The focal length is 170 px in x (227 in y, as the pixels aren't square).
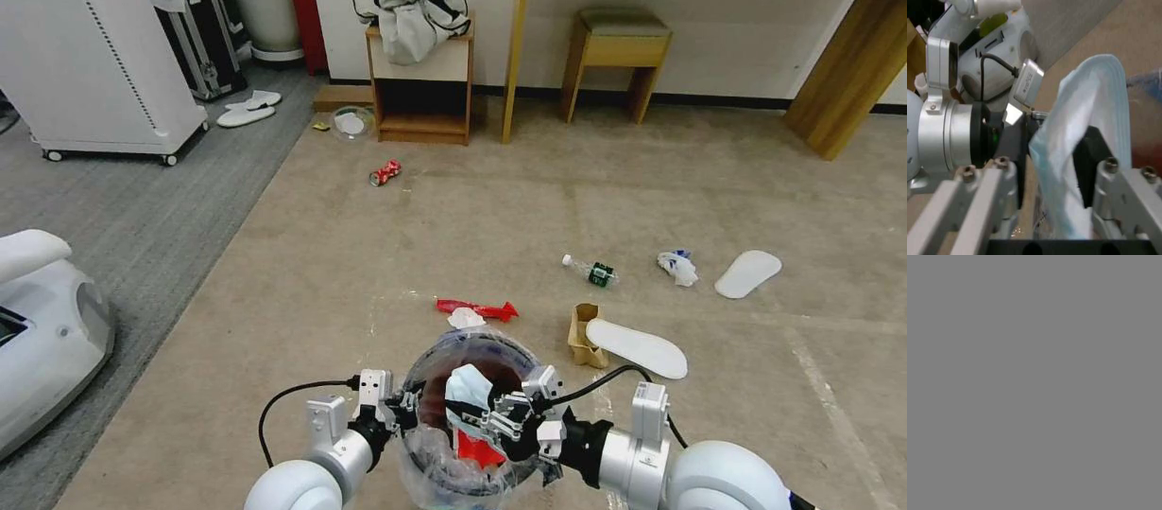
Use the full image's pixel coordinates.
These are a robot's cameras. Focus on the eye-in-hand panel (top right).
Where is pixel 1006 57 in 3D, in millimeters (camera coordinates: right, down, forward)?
(-168, -308, 1015)

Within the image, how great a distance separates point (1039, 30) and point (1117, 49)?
75.0cm

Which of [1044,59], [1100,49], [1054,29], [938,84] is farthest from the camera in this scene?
[1054,29]

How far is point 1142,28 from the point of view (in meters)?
0.920

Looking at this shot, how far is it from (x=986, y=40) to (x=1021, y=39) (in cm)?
22.8

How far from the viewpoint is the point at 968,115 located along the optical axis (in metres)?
0.215

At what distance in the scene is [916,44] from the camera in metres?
1.270

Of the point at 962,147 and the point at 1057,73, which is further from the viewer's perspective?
the point at 1057,73

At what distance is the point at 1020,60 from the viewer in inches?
41.35

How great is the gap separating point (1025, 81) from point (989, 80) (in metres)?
0.882

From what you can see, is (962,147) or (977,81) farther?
(977,81)

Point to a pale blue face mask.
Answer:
(1084, 106)

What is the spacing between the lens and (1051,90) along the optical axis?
941 mm

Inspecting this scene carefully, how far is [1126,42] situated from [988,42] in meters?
0.795

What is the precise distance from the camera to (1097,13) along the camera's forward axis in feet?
3.998

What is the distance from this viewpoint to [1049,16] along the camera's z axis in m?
1.549

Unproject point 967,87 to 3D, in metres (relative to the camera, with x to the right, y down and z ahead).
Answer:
(-0.429, -0.191, 1.100)

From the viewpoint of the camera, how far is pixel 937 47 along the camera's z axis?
19.9 centimetres
